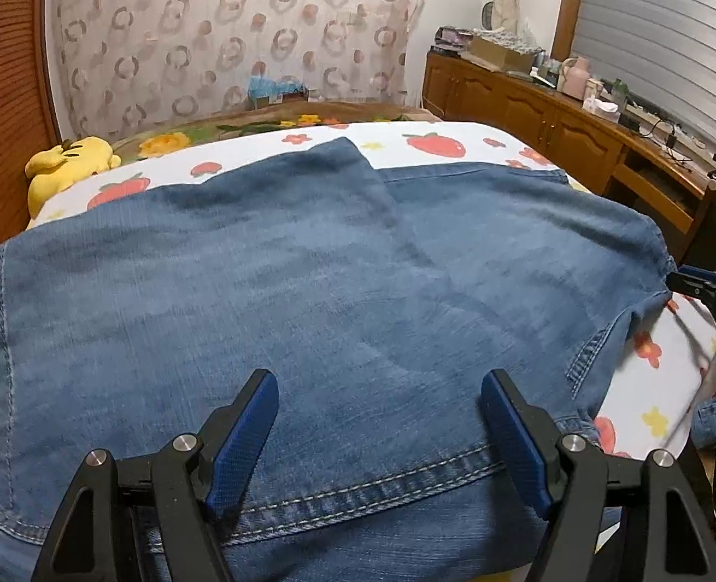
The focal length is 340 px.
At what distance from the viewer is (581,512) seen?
4.6cm

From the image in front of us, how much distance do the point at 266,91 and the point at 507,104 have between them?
1244mm

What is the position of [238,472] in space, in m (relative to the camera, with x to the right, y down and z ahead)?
(-0.033, 0.048, 0.077)

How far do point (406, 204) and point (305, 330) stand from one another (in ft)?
0.48

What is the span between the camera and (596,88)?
1080 mm

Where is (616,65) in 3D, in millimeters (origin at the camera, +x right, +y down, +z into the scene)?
(1294, -1162, 1046)

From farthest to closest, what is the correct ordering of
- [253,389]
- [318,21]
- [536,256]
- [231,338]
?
1. [318,21]
2. [536,256]
3. [231,338]
4. [253,389]

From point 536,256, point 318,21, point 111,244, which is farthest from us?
point 318,21

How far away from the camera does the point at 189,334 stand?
0.430 ft

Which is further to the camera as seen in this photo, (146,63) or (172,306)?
(146,63)

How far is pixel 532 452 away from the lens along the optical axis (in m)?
0.07

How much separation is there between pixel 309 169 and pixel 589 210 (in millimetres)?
257

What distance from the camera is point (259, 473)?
9.0cm

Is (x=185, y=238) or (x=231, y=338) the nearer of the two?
(x=231, y=338)

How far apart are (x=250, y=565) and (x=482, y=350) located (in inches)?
4.91

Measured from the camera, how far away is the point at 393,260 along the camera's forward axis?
18.3 cm

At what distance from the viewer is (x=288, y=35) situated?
4.711 feet

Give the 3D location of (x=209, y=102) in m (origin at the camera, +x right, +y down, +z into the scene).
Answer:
(-0.841, -1.042, 1.541)

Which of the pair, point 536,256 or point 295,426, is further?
point 536,256

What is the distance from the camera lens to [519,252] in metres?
0.22

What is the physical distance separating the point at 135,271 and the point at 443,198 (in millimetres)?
228

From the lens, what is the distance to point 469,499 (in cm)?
9.0

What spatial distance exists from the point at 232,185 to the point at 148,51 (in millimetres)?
1835
